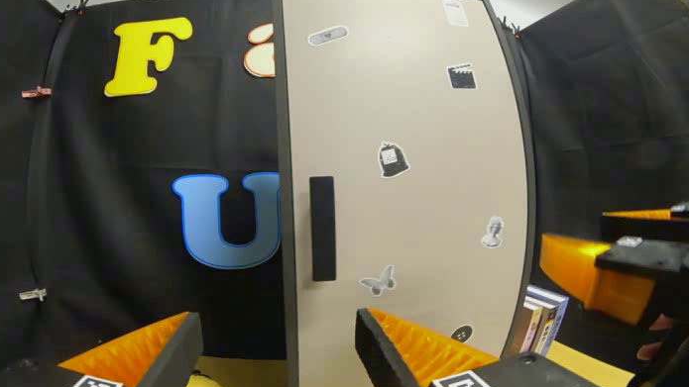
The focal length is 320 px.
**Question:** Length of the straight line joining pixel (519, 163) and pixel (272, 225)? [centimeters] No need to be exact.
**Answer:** 59 centimeters.

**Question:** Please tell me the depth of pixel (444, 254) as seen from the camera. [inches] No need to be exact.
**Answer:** 16 inches.

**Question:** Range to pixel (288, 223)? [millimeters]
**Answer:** 388 millimeters.

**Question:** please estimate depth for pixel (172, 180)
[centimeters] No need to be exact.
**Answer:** 73 centimeters.

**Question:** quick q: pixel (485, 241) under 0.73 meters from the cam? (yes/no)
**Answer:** Yes.

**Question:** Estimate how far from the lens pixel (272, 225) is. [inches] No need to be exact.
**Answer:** 31 inches.

